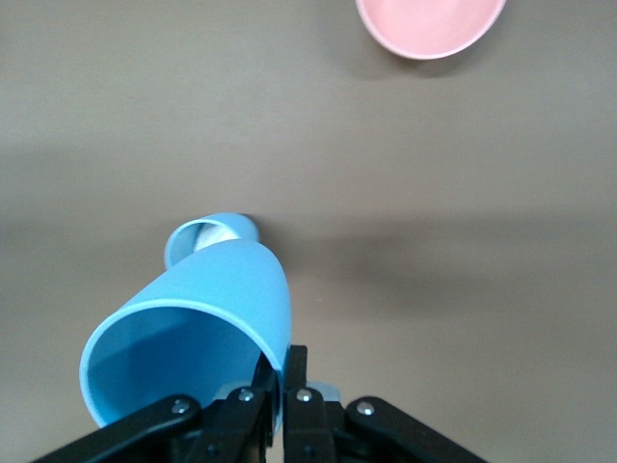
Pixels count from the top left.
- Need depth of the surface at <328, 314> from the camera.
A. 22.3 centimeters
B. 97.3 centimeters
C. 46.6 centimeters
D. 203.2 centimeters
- C
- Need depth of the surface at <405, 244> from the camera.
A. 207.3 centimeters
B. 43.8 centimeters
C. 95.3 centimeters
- B
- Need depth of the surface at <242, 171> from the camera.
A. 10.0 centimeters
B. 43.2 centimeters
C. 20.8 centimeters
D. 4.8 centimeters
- B
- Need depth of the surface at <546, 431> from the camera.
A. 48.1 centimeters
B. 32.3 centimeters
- A
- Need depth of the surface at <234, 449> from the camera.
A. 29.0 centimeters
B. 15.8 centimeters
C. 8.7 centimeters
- C
